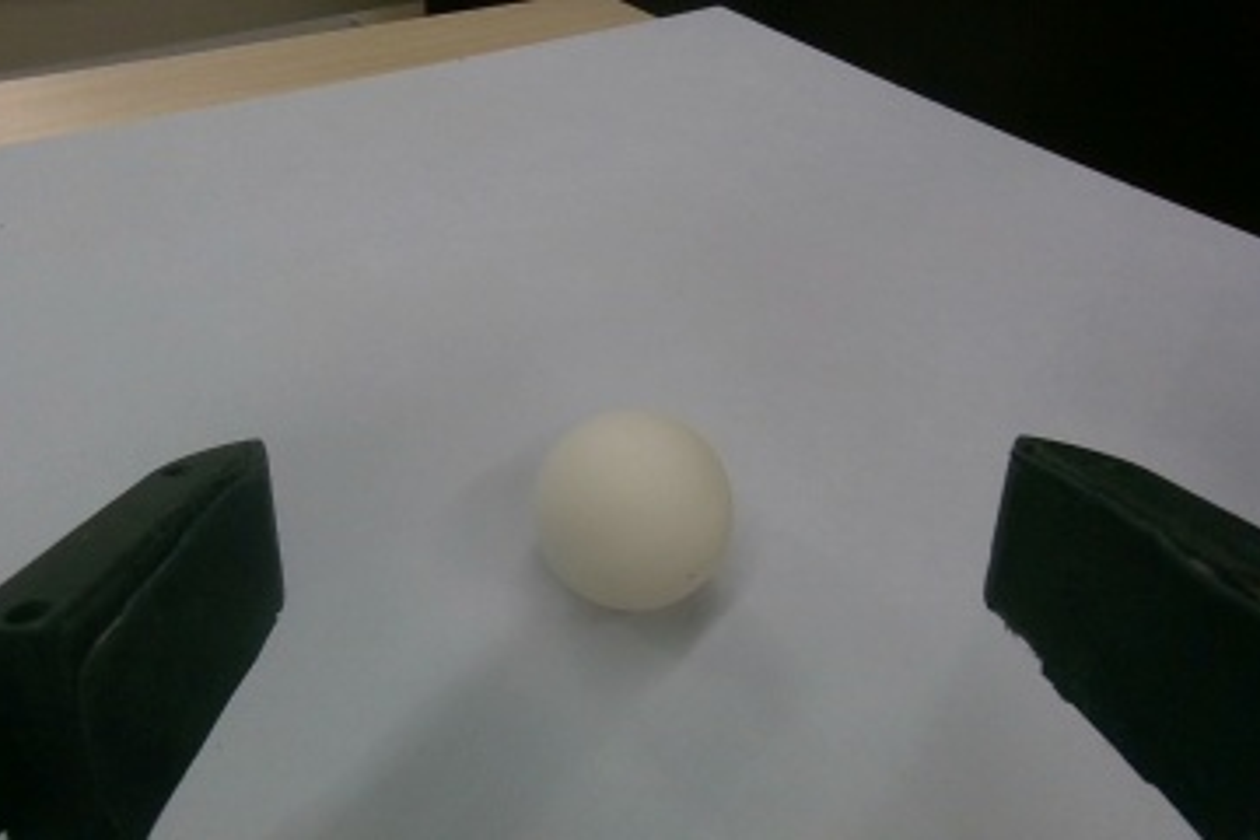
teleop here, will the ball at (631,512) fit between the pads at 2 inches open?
yes
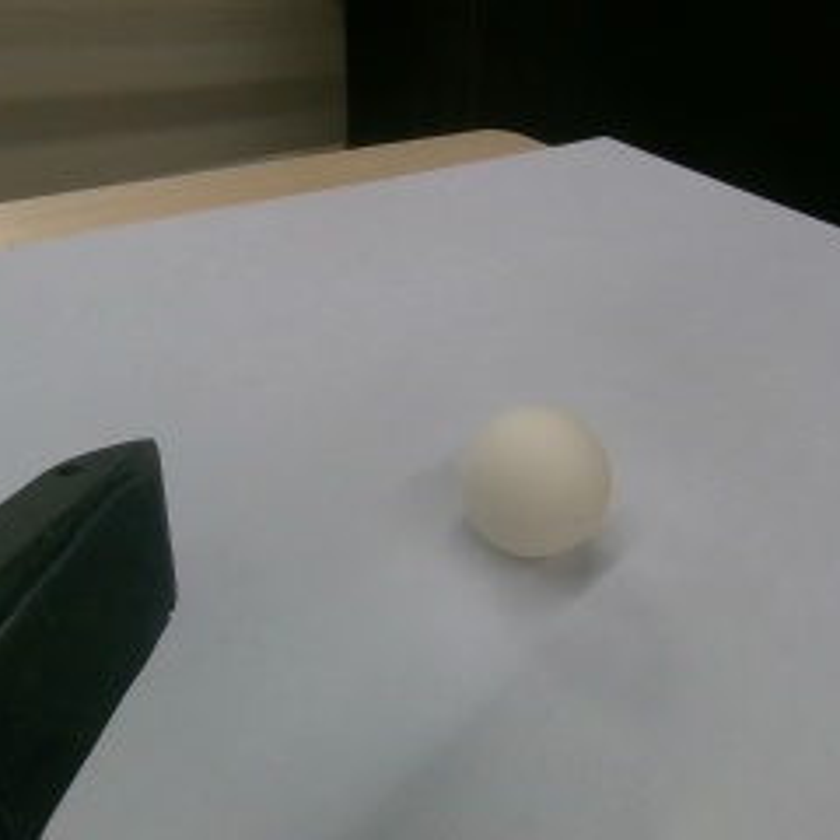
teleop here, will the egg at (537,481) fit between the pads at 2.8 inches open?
yes
